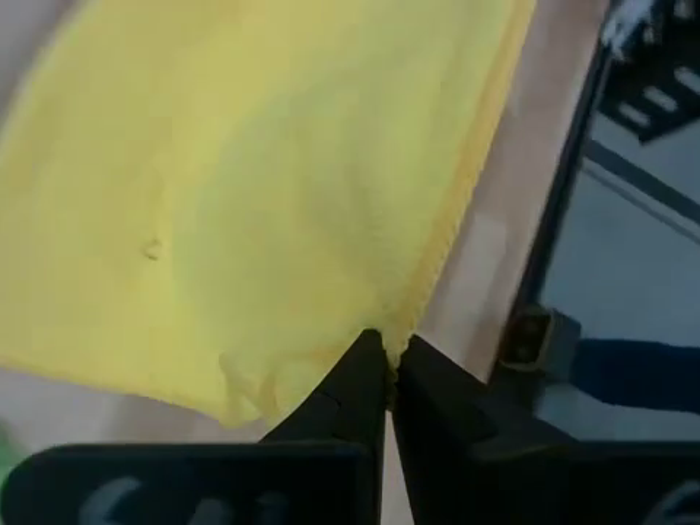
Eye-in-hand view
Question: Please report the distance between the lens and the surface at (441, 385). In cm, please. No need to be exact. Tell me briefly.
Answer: The depth of the surface at (441, 385) is 7 centimeters.

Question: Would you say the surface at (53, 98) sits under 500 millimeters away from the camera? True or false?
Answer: True

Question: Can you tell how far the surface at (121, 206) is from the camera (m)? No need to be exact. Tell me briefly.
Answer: From the lens, the surface at (121, 206) is about 0.30 meters away.

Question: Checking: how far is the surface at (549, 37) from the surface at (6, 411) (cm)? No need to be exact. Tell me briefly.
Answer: Taking depth into account, the surface at (549, 37) and the surface at (6, 411) are 52 centimeters apart.

